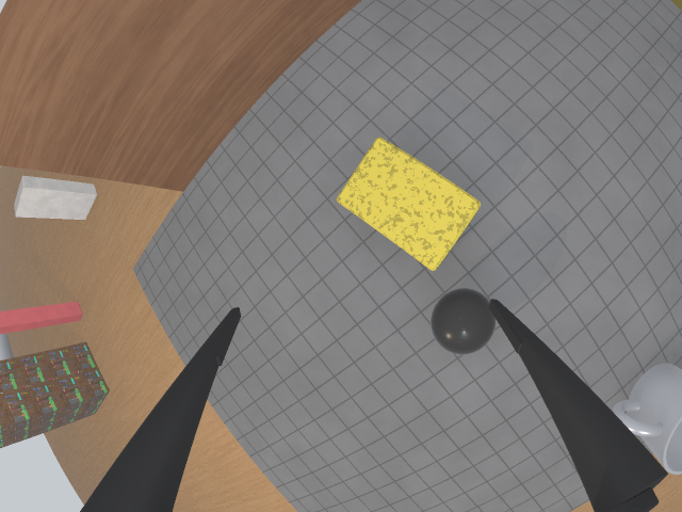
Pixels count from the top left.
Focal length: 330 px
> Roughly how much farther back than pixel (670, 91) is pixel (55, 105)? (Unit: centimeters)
by 13.1 cm
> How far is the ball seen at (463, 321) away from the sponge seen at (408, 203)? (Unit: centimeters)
approx 9.4 cm
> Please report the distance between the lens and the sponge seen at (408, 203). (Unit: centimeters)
It's roughly 23.8 cm from the lens.
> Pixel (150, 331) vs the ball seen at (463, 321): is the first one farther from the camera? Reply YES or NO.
YES
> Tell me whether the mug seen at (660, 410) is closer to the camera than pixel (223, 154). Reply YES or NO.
YES
